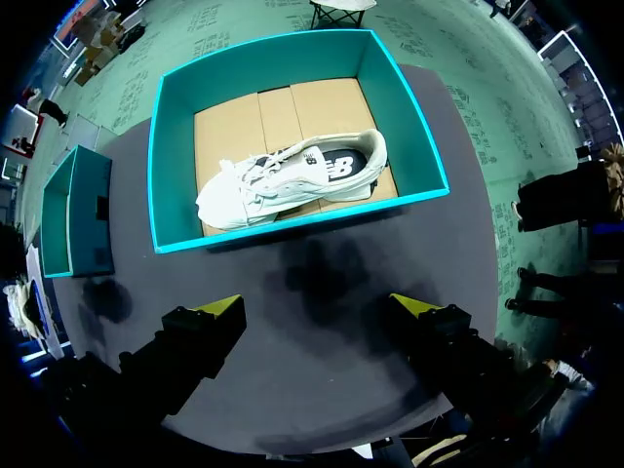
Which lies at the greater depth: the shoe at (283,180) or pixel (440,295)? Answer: pixel (440,295)
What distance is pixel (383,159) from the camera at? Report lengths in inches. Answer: 9.3
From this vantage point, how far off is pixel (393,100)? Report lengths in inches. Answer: 10.3
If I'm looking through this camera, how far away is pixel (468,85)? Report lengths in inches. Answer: 49.9
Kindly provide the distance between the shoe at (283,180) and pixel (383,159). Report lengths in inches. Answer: 5.0
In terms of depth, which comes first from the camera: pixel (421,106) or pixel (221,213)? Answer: pixel (221,213)
